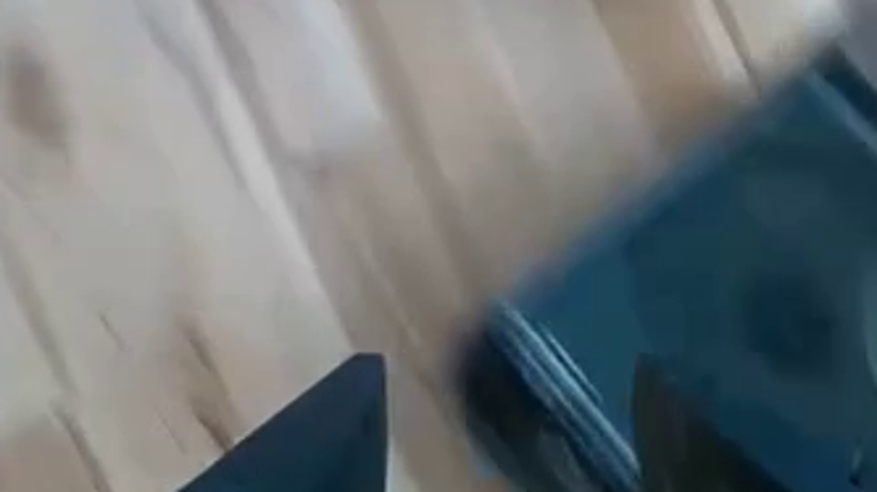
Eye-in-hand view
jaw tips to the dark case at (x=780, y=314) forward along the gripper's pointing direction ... 13.1 cm
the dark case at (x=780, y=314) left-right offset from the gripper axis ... right: 9.3 cm
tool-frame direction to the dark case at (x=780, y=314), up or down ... down
